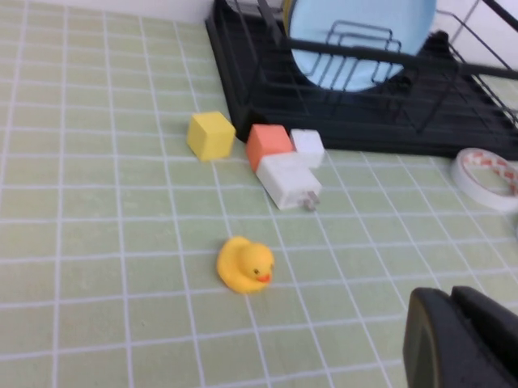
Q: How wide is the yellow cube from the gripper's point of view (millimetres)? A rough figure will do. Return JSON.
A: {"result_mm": 49}
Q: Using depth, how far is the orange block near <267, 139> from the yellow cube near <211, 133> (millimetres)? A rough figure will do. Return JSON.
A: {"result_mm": 59}
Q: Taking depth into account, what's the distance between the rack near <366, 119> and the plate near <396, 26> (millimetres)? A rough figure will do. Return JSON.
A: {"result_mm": 149}
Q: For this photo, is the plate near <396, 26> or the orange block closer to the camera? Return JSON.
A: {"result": "orange block"}
